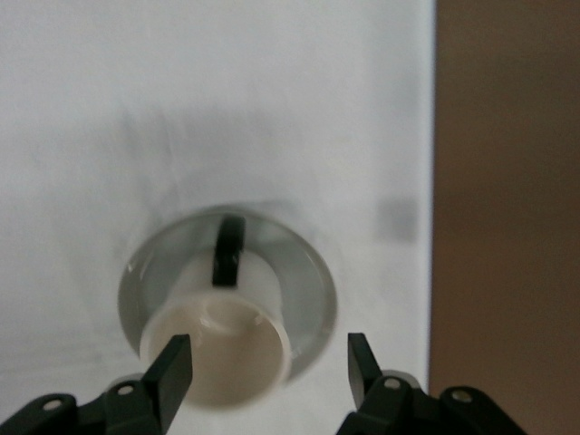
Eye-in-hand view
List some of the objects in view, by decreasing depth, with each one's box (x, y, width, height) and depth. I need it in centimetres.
gray saucer: [119, 208, 218, 171]; 31.8 cm
white mug: [140, 249, 152, 159]; 30.2 cm

